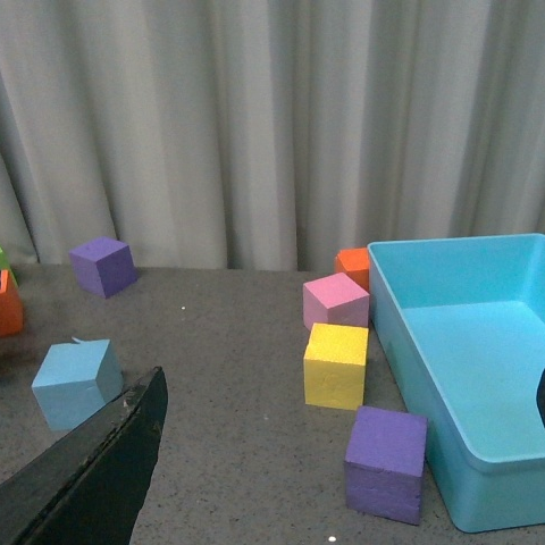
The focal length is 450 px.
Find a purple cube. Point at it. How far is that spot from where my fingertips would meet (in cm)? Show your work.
Where the fingertips would meet: at (341, 379), depth ~ 10.0 cm
Purple cube: at (387, 445), depth ~ 34.1 cm
Forward = object depth - fingertip depth = 34.1 - 10.0 = 24.1 cm
Right of the fingertips ~ 5.4 cm
Down from the fingertips ~ 10.4 cm
Straight-line distance = sqrt(forward**2 + right**2 + down**2) = sqrt(24.1**2 + 5.4**2 + 10.4**2) = 26.8 cm
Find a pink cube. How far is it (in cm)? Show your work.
Location: (334, 300)
Edge pixels: (304, 301), (368, 299)
Apparent span = sqrt((368 - 304)**2 + (301 - 299)**2) = 64 px
Physical span ~ 7.6 cm
Depth = focal length * physical span / apparent span = 450 * 7.6 / 64 = 53.4 cm
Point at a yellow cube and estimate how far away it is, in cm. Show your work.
Location: (334, 362)
Edge pixels: (331, 406), (337, 325)
Apparent span = sqrt((337 - 331)**2 + (406 - 325)**2) = 81 px
Physical span ~ 8.1 cm
Depth = focal length * physical span / apparent span = 450 * 8.1 / 81 = 45.0 cm
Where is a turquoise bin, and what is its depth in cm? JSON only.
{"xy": [472, 315], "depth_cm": 58.3}
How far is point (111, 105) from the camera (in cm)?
61.0
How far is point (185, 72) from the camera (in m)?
0.558
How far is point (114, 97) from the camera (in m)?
0.603
